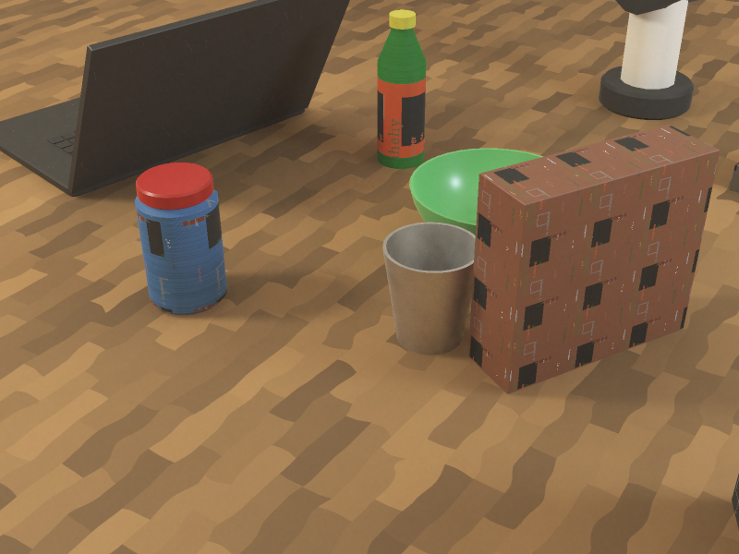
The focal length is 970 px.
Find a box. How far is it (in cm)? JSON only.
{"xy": [587, 253], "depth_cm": 77.1}
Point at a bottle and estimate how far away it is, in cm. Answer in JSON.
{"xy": [401, 95], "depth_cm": 111.9}
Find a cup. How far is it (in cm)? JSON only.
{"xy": [429, 294], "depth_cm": 81.0}
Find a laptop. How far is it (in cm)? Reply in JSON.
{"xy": [177, 91], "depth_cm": 108.6}
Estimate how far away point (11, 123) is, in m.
1.263
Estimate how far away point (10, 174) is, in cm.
116.2
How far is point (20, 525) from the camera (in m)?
0.689
